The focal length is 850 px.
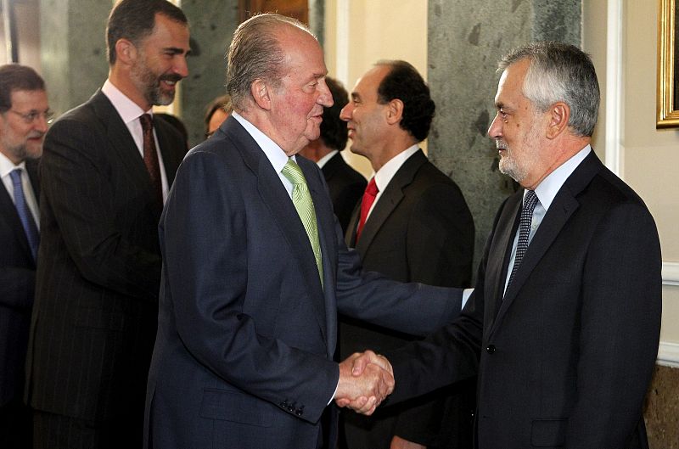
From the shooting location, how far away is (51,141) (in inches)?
127

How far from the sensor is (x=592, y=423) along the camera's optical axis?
2.08 m

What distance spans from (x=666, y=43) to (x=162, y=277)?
1.93m

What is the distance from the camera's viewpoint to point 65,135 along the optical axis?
3209 millimetres

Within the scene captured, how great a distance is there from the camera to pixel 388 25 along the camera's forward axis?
4.76 metres

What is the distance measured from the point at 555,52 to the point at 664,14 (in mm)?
874

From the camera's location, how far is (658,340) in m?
2.17

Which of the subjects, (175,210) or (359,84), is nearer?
(175,210)

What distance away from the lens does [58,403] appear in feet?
10.7

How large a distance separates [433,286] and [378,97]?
106cm

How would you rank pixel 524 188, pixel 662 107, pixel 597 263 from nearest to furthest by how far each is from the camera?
pixel 597 263 < pixel 524 188 < pixel 662 107

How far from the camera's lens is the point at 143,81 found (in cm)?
349

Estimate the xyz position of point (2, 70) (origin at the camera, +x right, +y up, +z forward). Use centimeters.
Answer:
(-168, 77, 425)

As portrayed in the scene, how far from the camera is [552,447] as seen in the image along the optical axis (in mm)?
2184

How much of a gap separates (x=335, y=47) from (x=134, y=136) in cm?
197

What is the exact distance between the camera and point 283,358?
2.25 m

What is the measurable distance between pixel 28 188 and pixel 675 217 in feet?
9.20

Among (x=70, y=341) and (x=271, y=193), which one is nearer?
(x=271, y=193)

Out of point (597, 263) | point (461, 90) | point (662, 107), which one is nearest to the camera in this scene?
point (597, 263)

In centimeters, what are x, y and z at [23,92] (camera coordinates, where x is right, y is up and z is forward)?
(-154, 64, 417)

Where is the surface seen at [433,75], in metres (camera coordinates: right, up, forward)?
(0.43, 0.69, 3.95)

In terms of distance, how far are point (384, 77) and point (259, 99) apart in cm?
149
